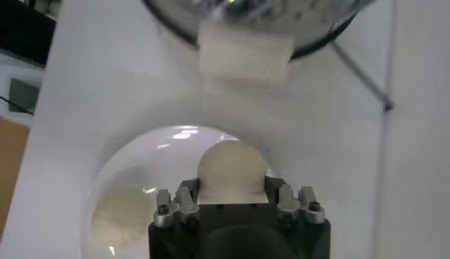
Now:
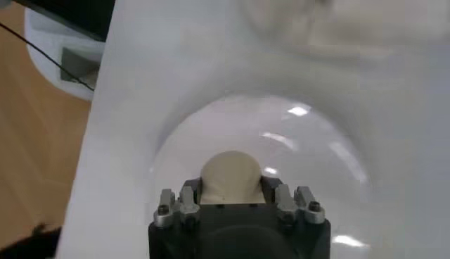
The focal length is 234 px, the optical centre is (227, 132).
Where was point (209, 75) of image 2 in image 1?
[141, 109]
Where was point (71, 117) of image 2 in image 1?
[22, 147]
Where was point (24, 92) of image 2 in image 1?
out of view
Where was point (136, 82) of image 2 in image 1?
[72, 118]
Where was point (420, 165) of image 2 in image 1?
[327, 178]
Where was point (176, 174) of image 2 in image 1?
[111, 202]
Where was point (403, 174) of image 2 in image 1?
[315, 187]
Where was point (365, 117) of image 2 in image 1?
[280, 139]
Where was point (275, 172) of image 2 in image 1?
hidden
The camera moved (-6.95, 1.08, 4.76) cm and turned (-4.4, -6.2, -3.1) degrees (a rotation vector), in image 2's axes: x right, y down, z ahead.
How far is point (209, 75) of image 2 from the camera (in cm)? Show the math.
Same point in image 1: (141, 109)
Lens distortion: small
Corrected for the turn = (141, 109) rotated by (4.4, 6.2, 3.1) degrees = (170, 88)
Shift in x = 170 - 209 = -39 px
Pixels from centre = 170 - 227 = -57 px
Depth = (focal length * move right - pixels from centre * move ahead) / shift = (234 * (-6.95) - (-57) * 4.76) / (-39) = (-1626.3 - (-271.32)) / (-39) = -1354.98 / (-39) = 34.7 cm
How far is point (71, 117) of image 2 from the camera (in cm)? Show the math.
Same point in image 1: (22, 147)
Lens distortion: small
Corrected for the turn = (22, 147) rotated by (4.4, 6.2, 3.1) degrees = (63, 119)
Shift in x = 63 - 71 = -8 px, too small to triangulate
Depth by eye: about 111.7 cm
